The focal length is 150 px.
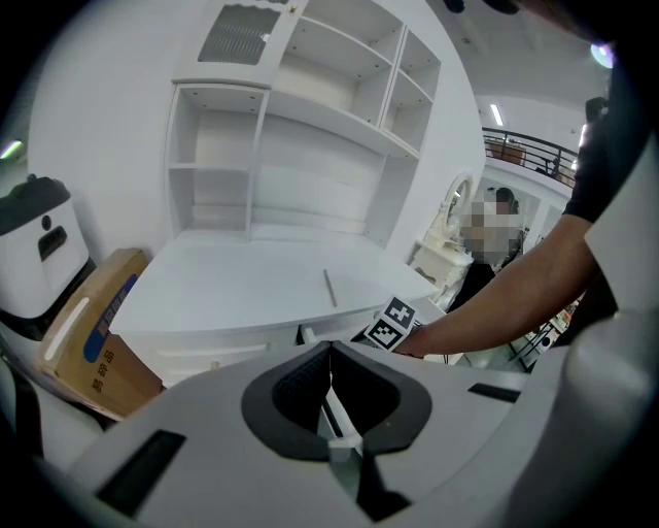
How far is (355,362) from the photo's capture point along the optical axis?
74 mm

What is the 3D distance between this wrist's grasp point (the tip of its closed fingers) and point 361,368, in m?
0.042

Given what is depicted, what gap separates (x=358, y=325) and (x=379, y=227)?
617 millimetres

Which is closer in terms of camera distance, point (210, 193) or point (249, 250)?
point (249, 250)

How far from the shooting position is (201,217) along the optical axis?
579 mm

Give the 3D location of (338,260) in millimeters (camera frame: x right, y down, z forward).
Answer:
(38, -21, 581)

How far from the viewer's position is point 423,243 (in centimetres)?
134.6

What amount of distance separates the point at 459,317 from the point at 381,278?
0.326 meters

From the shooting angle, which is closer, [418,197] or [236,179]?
[236,179]

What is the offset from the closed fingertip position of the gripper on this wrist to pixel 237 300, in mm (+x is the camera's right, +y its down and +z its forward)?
(-199, 20, 188)

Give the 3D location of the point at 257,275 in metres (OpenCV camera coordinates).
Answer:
(-0.183, 0.026, 0.386)

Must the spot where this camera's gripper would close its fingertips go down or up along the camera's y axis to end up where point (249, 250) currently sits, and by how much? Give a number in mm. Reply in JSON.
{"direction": "up", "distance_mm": 106}

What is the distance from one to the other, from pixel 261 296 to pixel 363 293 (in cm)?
27.5

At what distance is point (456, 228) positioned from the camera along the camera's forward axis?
1.606 meters

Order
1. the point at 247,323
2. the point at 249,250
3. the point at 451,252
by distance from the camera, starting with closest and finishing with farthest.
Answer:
the point at 247,323
the point at 249,250
the point at 451,252

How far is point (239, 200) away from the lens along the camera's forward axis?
629 millimetres

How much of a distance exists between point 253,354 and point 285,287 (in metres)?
0.176

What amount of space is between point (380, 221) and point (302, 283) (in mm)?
682

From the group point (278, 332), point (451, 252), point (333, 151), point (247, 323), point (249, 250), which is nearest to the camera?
point (247, 323)

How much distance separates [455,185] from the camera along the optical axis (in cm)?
119.7

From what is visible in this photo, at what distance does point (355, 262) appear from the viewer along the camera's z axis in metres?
0.606

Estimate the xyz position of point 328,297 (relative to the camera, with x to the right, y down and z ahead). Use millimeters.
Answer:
(2, 79, 384)

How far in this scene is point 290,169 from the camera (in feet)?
2.157

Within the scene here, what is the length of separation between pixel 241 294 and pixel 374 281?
40.0 cm

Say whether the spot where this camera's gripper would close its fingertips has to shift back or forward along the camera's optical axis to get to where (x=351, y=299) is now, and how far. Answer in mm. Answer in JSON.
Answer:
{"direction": "forward", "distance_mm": 290}

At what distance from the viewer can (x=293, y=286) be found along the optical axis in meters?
0.387

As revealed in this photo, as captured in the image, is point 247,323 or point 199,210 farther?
point 199,210
